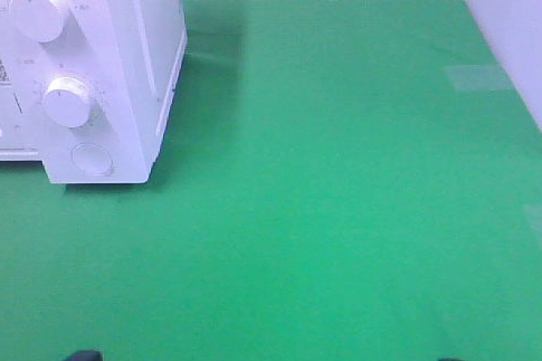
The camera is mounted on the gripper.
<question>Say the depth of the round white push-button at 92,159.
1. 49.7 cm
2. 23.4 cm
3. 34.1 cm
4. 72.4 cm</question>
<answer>1.</answer>
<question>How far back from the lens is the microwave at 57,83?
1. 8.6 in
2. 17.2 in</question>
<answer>2.</answer>
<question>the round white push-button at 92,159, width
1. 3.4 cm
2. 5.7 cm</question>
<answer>1.</answer>
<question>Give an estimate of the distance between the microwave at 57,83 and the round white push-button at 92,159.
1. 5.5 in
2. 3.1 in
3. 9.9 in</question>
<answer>2.</answer>
